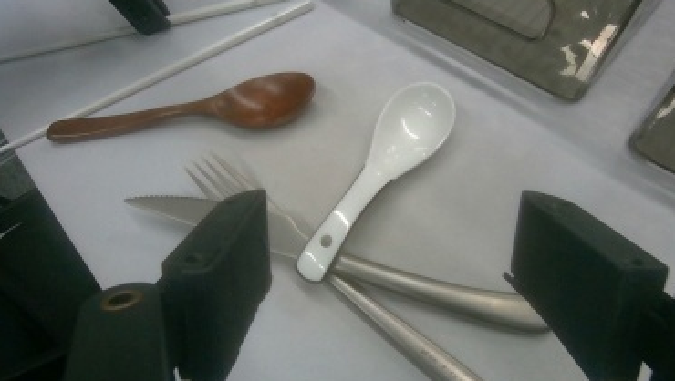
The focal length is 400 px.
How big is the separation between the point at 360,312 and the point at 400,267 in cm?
3.1

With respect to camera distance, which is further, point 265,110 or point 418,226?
point 265,110

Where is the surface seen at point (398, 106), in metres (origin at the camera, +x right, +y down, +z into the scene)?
(0.037, -0.050, 0.236)

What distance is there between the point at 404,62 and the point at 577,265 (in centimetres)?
22.2

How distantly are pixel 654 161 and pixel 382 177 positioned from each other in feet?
0.499

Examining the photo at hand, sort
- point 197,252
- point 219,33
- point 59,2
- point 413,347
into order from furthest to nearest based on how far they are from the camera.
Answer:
point 59,2, point 219,33, point 413,347, point 197,252

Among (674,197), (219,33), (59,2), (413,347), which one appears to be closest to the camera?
(413,347)

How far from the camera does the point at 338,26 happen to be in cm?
29.7

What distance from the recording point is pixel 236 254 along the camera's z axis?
0.076 m

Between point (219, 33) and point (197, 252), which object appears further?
point (219, 33)

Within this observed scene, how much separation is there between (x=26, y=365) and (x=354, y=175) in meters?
0.211

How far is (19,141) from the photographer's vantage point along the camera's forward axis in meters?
0.278

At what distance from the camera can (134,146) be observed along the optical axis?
0.868 ft

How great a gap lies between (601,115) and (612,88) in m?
0.025

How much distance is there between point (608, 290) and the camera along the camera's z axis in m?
0.068

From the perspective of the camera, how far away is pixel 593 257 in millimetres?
71

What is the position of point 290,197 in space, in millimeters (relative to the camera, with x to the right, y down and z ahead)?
(-27, 4, 233)

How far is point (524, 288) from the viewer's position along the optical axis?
9.5 cm

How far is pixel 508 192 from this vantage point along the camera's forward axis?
217 mm

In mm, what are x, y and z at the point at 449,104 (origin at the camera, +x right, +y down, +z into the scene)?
(66, -50, 228)

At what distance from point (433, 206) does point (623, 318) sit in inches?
6.04

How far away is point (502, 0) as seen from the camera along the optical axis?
0.726ft
